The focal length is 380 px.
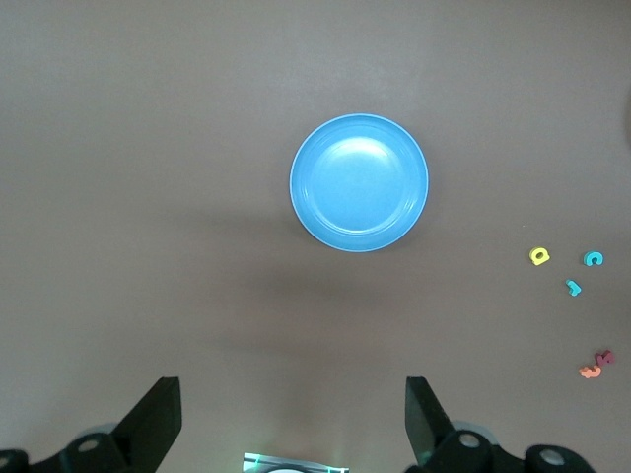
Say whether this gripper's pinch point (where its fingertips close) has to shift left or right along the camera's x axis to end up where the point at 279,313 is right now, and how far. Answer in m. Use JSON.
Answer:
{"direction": "left", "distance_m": 0.053}

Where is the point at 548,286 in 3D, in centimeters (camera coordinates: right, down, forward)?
(36.3, 7.2, 59.8)

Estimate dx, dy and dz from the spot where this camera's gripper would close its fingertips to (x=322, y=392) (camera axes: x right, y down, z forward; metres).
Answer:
(0.018, 0.200, 0.493)

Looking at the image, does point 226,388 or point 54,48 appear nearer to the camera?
point 54,48

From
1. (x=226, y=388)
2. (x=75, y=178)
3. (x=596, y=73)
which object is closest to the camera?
(x=596, y=73)

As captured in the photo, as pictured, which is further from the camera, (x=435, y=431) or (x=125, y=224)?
(x=125, y=224)

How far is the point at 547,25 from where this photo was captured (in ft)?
1.671

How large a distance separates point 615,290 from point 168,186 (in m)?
0.715

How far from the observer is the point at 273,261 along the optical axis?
604 millimetres

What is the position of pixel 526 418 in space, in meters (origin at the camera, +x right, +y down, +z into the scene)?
(0.361, 0.308, 0.656)

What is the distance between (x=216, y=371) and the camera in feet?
2.149

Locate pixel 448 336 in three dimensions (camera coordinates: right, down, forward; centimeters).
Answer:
(21.2, 15.7, 62.4)

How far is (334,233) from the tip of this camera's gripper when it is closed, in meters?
0.417

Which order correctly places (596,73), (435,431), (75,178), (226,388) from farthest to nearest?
(226,388)
(75,178)
(596,73)
(435,431)

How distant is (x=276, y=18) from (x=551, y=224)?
0.500m

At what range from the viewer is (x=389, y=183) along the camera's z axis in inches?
22.12

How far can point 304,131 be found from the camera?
55.5 cm

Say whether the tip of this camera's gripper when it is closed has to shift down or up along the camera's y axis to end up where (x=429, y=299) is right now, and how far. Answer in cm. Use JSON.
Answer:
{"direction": "down", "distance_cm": 3.1}

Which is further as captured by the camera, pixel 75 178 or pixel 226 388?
pixel 226 388

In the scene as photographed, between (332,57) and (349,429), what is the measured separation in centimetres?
60.7

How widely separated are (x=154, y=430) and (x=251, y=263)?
0.483 metres

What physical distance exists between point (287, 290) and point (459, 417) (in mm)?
376

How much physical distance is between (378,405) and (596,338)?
375 mm

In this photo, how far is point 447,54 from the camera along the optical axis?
523 mm

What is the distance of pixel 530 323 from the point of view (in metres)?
0.614

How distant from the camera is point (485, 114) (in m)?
0.540

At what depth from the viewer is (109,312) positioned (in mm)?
635
